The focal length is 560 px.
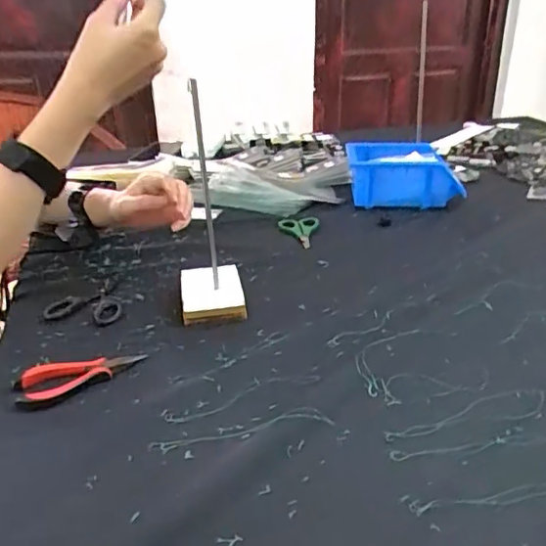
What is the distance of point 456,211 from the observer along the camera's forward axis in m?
0.898

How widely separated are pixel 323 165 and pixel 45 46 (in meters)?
1.499

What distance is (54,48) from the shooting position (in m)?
1.959

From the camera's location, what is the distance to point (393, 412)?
48.4cm

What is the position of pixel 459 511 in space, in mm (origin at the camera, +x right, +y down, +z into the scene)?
(132, 169, 394)

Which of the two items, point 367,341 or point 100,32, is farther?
point 367,341

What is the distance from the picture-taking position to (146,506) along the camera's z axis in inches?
15.77

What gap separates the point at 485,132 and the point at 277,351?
3.196 ft

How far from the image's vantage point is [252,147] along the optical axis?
3.562ft

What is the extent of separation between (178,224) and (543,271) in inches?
18.08

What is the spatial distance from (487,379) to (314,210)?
42.7 centimetres

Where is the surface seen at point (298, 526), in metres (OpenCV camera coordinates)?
(0.018, 0.176, 0.386)

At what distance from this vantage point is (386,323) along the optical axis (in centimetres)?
59.6

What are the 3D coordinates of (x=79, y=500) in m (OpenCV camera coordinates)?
(-0.141, 0.166, 0.406)

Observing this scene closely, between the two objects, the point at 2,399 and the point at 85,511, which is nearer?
the point at 85,511

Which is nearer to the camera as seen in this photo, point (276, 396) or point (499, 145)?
point (276, 396)

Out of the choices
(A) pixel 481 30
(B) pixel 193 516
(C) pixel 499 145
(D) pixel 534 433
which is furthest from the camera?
(A) pixel 481 30

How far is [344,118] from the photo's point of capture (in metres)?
2.444

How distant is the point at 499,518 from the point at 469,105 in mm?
2450

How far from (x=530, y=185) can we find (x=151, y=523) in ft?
2.807

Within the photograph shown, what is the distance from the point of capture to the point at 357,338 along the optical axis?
578 mm

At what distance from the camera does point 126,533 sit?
0.382 m

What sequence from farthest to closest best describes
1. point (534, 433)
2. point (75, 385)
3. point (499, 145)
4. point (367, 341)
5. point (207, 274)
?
point (499, 145) → point (207, 274) → point (367, 341) → point (75, 385) → point (534, 433)
